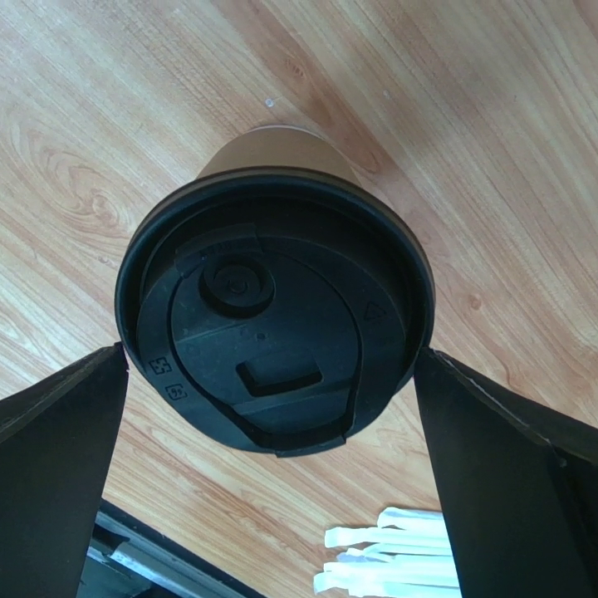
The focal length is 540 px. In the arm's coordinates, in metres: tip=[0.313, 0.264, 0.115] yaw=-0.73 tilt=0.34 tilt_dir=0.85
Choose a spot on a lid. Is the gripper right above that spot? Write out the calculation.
Lid: at (275, 300)
Spot straight below the gripper: (268, 358)
Offset right in the image ≈ 0.002 m
Offset up in the image ≈ 0.023 m
Image right, in the arm's axes = (cos(yaw), sin(yaw)) = (cos(-0.73), sin(-0.73)) = (0.745, -0.667)
Image up, in the arm's axes = (-sin(yaw), cos(yaw)) = (0.667, 0.745)
Move = offset right × image right + offset up × image up = 0.002 × (0.745, -0.667) + 0.023 × (0.667, 0.745) = (0.017, 0.016) m
Target = tip + move = (0.313, 0.264) + (0.017, 0.016) = (0.330, 0.280) m
Distance to move = √(0.017² + 0.016²) = 0.023 m
Lined up (within 0.02 m)? 0.023 ≥ 0.02, so no
